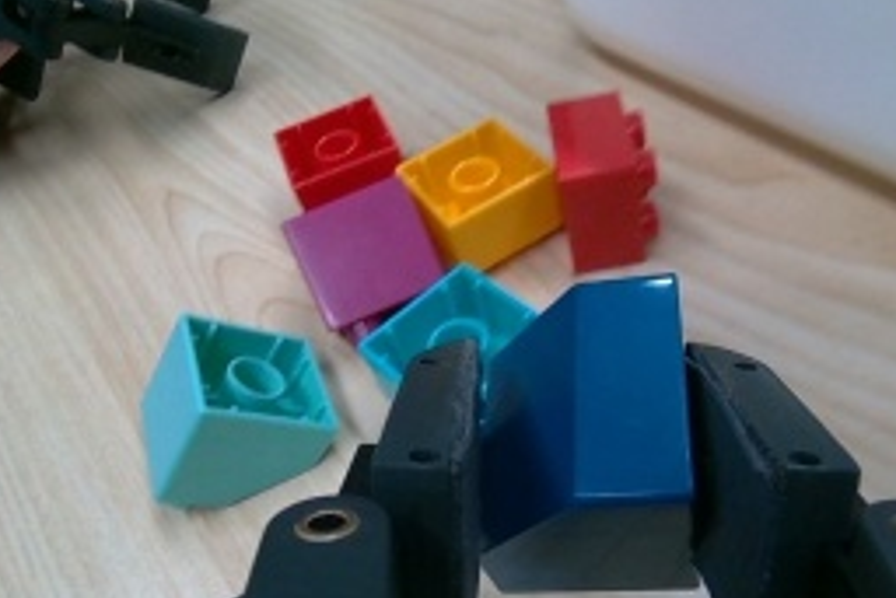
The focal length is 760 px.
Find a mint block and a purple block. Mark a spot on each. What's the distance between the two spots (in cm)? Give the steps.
Mint block: pixel (236, 410), depth ≈ 15.5 cm
Purple block: pixel (358, 239), depth ≈ 18.3 cm
Difference in the image plane ≈ 4.4 cm
Depth difference = 18.3 - 15.5 = 2.8 cm
Distance = √(difference in the image plane² + depth difference²) = √(4.4² + 2.8²) = 5.2 cm
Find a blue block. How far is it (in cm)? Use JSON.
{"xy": [593, 424], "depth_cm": 8.8}
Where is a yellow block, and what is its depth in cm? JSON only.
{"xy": [481, 180], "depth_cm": 20.2}
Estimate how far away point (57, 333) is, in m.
0.223
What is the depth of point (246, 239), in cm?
23.3
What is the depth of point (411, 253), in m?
0.185
